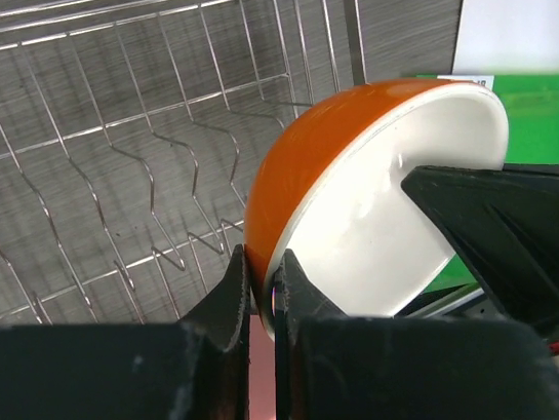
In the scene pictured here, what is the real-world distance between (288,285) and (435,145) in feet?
0.36

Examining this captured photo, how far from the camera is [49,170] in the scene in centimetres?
30.4

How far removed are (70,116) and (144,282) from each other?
0.15 meters

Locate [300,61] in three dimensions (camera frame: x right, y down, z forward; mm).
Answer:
(18, -128, 344)

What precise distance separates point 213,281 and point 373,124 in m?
0.30

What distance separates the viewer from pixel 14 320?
32.9 centimetres

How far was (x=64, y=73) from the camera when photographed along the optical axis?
287mm

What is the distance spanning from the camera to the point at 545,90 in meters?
0.43

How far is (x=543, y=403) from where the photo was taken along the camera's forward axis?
3.1 centimetres

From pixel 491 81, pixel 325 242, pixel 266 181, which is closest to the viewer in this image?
pixel 266 181

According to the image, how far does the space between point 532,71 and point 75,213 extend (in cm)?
47.7

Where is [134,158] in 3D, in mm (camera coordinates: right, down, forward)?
(-116, -41, 322)

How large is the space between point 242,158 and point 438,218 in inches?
8.05

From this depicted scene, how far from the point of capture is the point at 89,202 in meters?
0.32

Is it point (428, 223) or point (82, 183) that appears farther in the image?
point (82, 183)

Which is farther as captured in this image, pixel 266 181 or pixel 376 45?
pixel 376 45

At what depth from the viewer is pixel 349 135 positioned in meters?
0.11

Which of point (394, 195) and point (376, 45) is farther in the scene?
point (376, 45)

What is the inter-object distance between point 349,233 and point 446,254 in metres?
0.05

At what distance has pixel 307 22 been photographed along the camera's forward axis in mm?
336

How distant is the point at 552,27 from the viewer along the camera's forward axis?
0.42 m

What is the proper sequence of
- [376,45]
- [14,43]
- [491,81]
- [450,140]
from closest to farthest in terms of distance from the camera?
[450,140]
[14,43]
[376,45]
[491,81]

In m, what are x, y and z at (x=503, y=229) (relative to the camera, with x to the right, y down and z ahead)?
(0.094, 0.008, 0.168)
